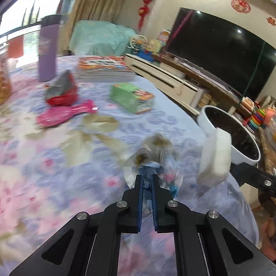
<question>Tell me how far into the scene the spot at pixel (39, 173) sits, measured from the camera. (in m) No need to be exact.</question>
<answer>0.13 meters</answer>
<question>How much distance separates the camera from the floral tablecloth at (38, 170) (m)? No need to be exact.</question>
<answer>0.13 meters</answer>
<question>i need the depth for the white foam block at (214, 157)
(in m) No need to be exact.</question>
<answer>0.14 meters</answer>
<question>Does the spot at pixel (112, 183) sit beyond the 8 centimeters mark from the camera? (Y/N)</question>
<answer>Y</answer>
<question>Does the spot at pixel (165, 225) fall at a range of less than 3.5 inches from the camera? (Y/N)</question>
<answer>Y</answer>
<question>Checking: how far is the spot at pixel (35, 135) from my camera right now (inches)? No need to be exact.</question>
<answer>6 inches</answer>
